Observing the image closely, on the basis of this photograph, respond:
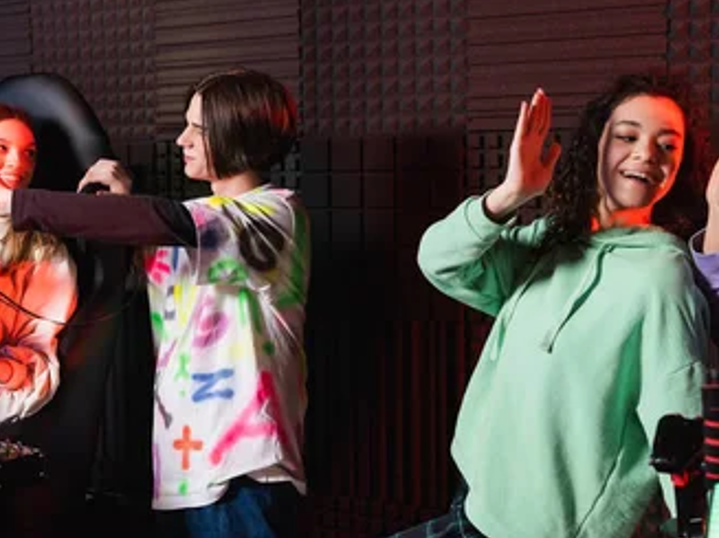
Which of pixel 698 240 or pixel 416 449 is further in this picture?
pixel 416 449

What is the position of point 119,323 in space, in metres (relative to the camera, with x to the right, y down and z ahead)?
(-0.69, 0.16, 2.88)

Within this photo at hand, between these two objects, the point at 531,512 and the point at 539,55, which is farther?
the point at 539,55

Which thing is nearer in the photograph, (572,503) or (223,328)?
(572,503)

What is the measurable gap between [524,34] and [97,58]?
160 cm

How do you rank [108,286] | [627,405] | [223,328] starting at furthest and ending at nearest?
[108,286], [223,328], [627,405]

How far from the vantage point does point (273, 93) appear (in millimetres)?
2436

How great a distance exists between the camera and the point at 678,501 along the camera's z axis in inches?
44.2

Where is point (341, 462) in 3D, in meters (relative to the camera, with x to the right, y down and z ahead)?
(-0.05, 0.61, 3.12)

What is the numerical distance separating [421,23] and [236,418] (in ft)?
4.19

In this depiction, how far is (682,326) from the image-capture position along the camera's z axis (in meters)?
1.77

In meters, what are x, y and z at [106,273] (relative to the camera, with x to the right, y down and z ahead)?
(-0.71, 0.01, 2.78)

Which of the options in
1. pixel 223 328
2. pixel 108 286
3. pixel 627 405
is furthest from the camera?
pixel 108 286

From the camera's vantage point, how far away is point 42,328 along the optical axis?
2.75m

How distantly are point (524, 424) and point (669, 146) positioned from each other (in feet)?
2.08

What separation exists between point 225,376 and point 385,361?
2.54ft

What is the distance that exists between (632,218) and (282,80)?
1.46 m

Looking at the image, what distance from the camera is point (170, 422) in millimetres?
2382

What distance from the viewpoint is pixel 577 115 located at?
8.57 ft

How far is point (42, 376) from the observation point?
2698 millimetres

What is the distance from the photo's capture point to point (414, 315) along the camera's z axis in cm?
293

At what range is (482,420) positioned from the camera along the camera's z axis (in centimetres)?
198

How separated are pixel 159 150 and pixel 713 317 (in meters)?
2.08
